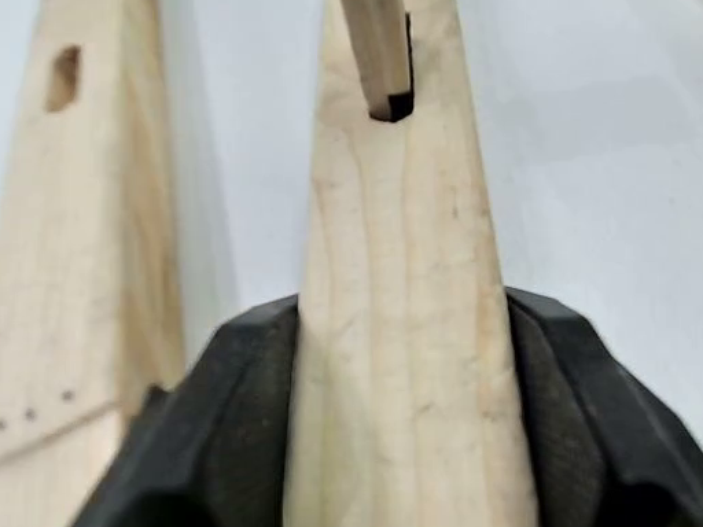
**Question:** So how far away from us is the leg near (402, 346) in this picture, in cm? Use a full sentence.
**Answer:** Along the camera's viewing axis, the leg near (402, 346) is 7.9 cm out.

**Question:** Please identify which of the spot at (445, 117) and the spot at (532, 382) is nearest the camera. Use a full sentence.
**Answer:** The nearer to the camera, of the spot at (445, 117) and the spot at (532, 382), is the spot at (532, 382).

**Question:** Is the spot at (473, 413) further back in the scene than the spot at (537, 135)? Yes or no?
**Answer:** No.

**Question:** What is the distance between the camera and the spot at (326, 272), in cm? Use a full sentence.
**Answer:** The estimated depth of the spot at (326, 272) from the camera is 8.9 cm.

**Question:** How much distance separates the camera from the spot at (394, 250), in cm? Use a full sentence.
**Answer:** From the lens, the spot at (394, 250) is about 8.7 cm away.

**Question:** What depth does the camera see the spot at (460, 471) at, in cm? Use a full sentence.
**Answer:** Looking through the camera, the spot at (460, 471) is about 6.6 cm away.

